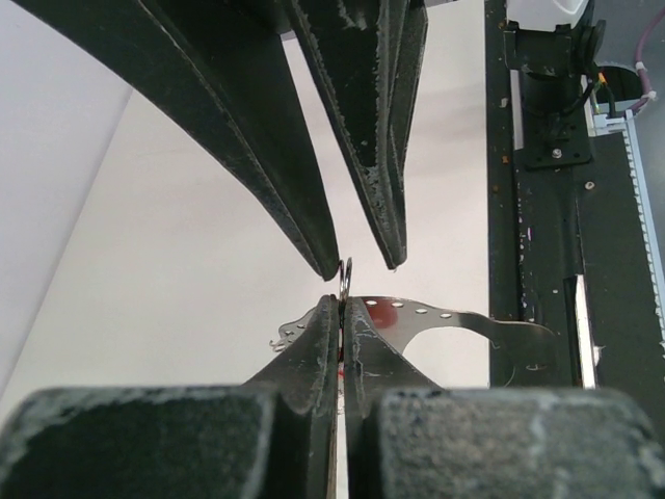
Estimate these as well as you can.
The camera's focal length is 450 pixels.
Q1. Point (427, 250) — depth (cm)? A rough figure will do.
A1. 53 centimetres

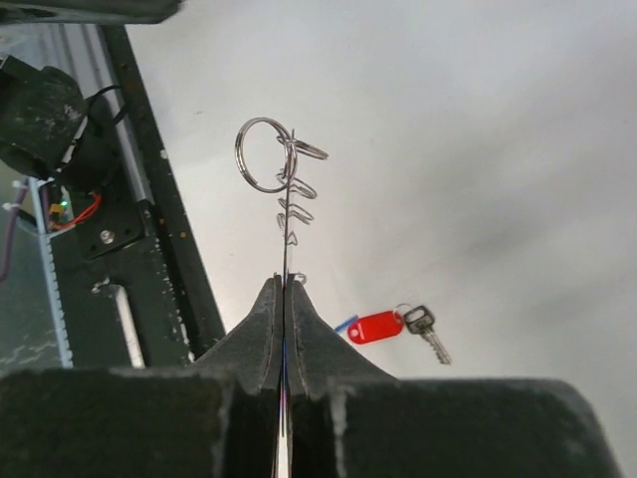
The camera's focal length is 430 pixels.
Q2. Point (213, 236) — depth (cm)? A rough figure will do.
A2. 42 centimetres

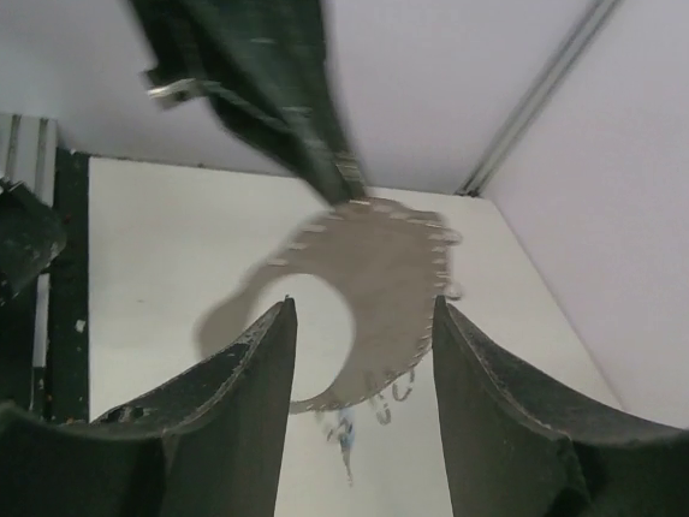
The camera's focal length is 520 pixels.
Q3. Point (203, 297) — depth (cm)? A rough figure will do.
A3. 61 centimetres

